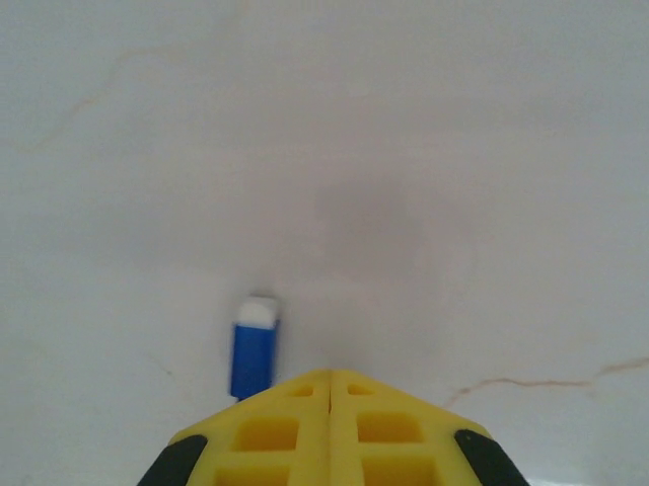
Say the depth of the spot at (280,52). [millimeters] 123 millimeters
Say the depth of the spot at (481,268). [millimeters] 125 millimeters
Say the depth of the spot at (315,384). [millimeters] 82 millimeters
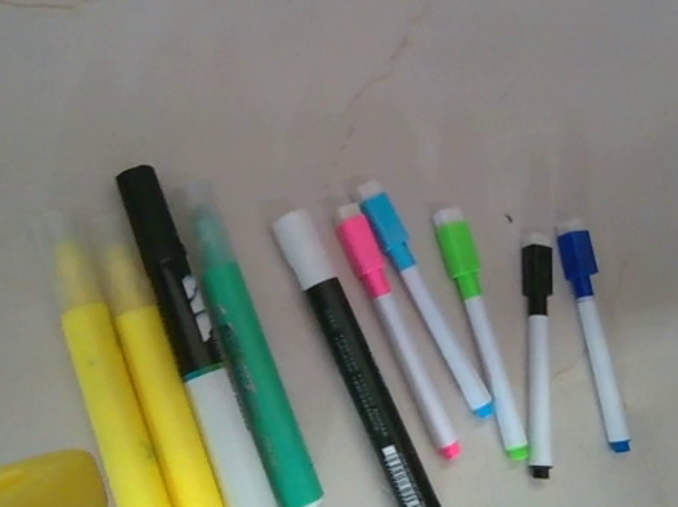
Say the depth of the spot at (115,161). [millimeters] 243 millimeters
Say the depth of the spot at (92,469). [millimeters] 95 millimeters
Say the depth of the spot at (19,457). [millimeters] 204 millimeters
